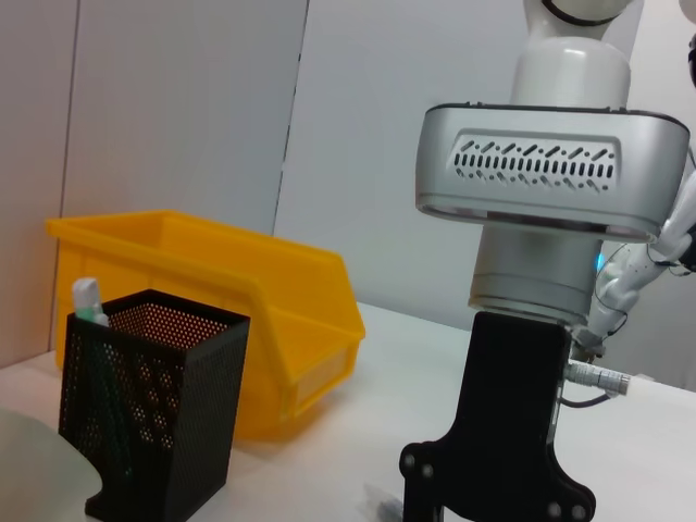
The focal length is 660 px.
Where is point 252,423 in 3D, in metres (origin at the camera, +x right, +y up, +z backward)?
(-0.060, -0.110, -0.456)

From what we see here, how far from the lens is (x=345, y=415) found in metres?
0.535

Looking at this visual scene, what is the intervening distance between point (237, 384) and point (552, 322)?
0.615 feet

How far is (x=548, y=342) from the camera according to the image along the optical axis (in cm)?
29.2

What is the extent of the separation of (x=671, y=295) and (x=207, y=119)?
2.212 metres

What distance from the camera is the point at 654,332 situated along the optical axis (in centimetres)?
247.0

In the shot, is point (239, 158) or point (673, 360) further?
point (673, 360)

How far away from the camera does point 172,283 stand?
0.460 metres

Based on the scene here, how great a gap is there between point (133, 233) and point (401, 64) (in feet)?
1.383

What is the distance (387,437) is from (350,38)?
0.530 meters

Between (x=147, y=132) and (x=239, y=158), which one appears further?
(x=239, y=158)

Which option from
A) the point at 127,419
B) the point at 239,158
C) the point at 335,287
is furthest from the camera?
the point at 239,158

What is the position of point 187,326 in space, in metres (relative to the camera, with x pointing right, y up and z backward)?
(-0.093, -0.038, -0.402)

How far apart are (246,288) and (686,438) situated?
0.443 m

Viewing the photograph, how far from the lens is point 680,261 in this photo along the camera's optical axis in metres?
1.841

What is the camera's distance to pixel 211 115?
70.1 centimetres

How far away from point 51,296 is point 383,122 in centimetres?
46.5

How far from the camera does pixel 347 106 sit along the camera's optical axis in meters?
0.853

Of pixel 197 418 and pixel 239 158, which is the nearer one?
pixel 197 418

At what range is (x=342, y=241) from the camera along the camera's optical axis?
89.0 cm

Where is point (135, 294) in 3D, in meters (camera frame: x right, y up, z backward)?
(-0.121, -0.018, -0.393)

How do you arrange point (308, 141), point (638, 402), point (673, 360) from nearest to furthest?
1. point (638, 402)
2. point (308, 141)
3. point (673, 360)

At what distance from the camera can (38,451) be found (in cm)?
32.3
